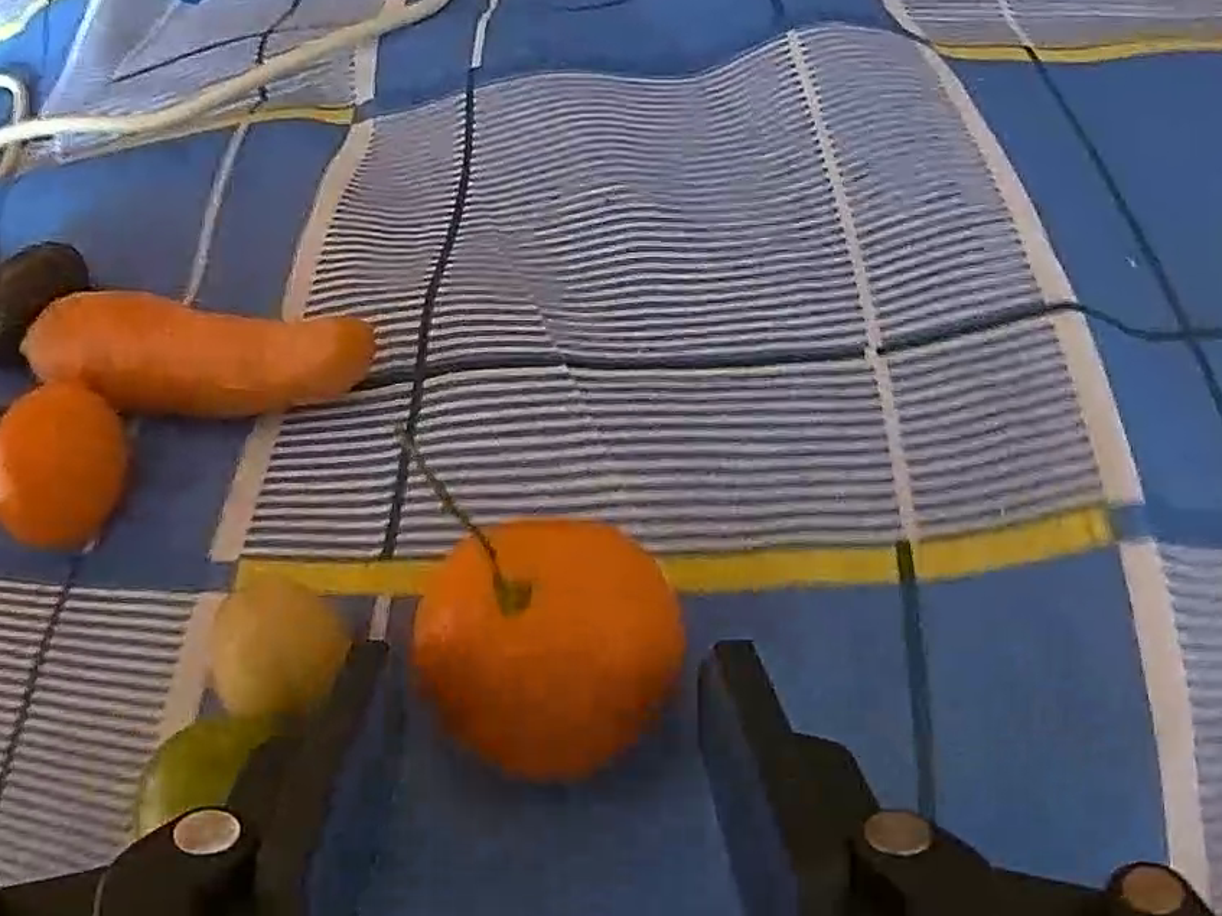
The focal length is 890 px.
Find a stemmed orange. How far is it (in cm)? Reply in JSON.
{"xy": [548, 668], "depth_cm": 11.5}
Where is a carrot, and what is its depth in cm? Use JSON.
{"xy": [202, 358], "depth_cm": 18.4}
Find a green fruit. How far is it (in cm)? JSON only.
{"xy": [202, 769], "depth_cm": 11.7}
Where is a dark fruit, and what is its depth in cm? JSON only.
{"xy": [15, 300], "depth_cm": 21.6}
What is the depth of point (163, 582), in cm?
17.2
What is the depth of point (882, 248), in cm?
18.0
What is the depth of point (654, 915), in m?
0.12
